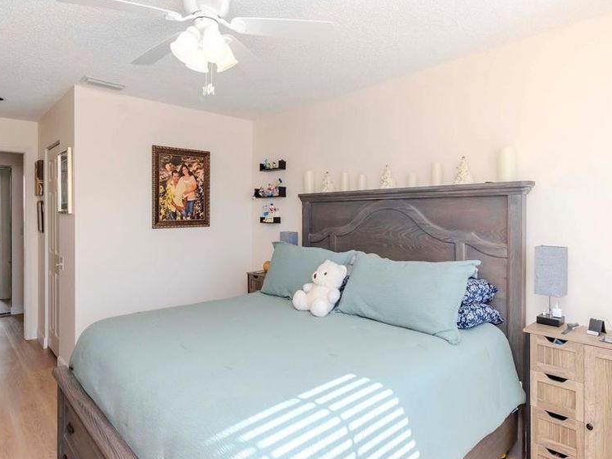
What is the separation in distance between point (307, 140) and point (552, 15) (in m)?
2.18

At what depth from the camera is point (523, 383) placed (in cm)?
242

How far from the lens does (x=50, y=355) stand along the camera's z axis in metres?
3.99

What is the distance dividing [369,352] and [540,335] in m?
0.96

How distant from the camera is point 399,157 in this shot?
10.4 feet

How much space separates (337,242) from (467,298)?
1257mm

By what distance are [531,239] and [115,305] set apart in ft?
10.7

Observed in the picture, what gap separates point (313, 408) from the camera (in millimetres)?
1384

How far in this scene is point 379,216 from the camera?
3114 millimetres

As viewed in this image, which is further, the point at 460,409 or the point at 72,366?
the point at 72,366

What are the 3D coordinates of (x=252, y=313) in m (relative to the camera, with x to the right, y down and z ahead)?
(-0.35, 0.53, 2.59)

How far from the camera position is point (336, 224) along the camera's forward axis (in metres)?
3.45

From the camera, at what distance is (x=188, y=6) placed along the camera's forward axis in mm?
1647

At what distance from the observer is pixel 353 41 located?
2430 mm

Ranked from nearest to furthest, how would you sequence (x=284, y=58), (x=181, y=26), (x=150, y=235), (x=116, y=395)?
(x=116, y=395) → (x=181, y=26) → (x=284, y=58) → (x=150, y=235)

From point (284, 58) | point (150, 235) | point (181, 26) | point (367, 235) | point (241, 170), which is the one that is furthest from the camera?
point (241, 170)

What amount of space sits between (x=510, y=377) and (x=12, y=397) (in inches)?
137

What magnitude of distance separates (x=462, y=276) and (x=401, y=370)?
0.80 m

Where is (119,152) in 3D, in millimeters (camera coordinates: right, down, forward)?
(-1649, -683, 3465)

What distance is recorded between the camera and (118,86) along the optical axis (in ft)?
10.5

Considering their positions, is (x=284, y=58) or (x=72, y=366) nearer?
(x=72, y=366)

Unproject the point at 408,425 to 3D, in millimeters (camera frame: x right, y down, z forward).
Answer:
(377, 724, 1549)

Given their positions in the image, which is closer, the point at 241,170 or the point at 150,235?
the point at 150,235
